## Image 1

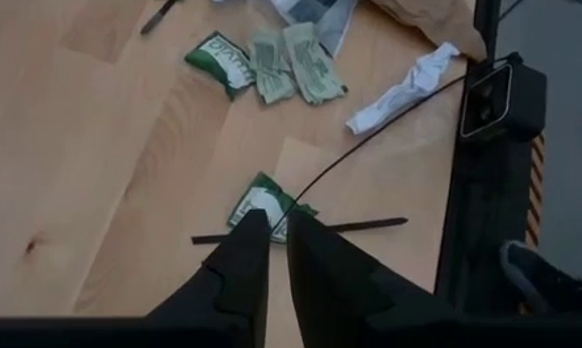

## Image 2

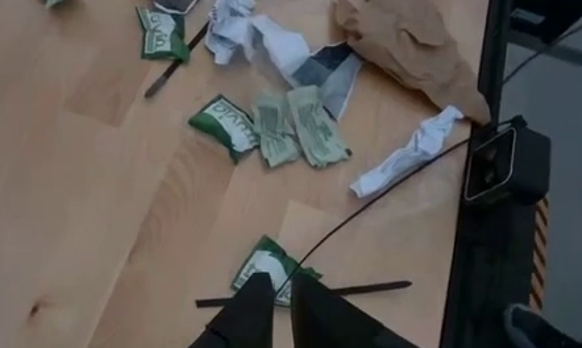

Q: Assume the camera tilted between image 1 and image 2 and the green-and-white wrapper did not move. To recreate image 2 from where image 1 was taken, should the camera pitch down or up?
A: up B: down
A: A
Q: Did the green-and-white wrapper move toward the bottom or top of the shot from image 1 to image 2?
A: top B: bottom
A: B
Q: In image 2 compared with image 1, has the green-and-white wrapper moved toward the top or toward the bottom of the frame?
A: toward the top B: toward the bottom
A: B
